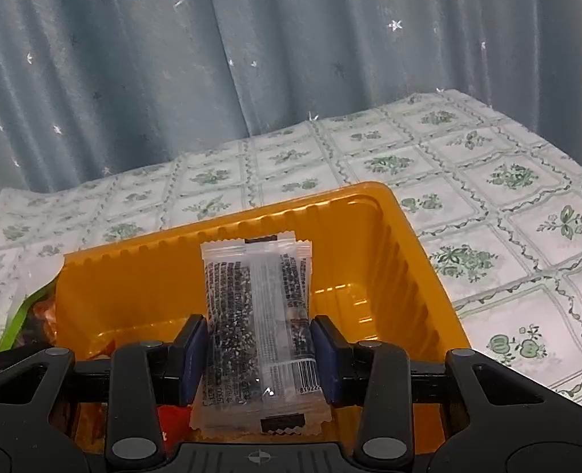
**Question:** Checking: how far is the spot at pixel (348, 370) from my camera right now?
a) 9.6 centimeters
b) 5.2 centimeters
c) 1.5 centimeters
d) 2.8 centimeters
**Answer:** a) 9.6 centimeters

**Question:** When you look at this picture and think about how far things are from the camera, which would you say is nearer, the table located at (574, 262) or the spot at pixel (294, 7)?
a) the table located at (574, 262)
b) the spot at pixel (294, 7)
**Answer:** a) the table located at (574, 262)

**Question:** what depth is the spot at pixel (475, 11) at
a) 35.0 centimeters
b) 62.3 centimeters
**Answer:** b) 62.3 centimeters

**Question:** I'd like the distance from the camera to the spot at pixel (418, 203).
a) 27.2 centimeters
b) 19.4 centimeters
c) 38.2 centimeters
**Answer:** c) 38.2 centimeters

**Question:** The spot at pixel (0, 426) or the spot at pixel (354, 360): which one is farther away from the camera?
a) the spot at pixel (0, 426)
b) the spot at pixel (354, 360)
**Answer:** b) the spot at pixel (354, 360)

**Question:** How long would a straight line from the table located at (574, 262) to the spot at pixel (354, 360) be?
a) 38.8 centimeters
b) 26.5 centimeters
c) 56.9 centimeters
**Answer:** b) 26.5 centimeters

**Question:** I want to know how far the spot at pixel (317, 29) is from the camera.
a) 31.9 centimeters
b) 60.6 centimeters
**Answer:** b) 60.6 centimeters

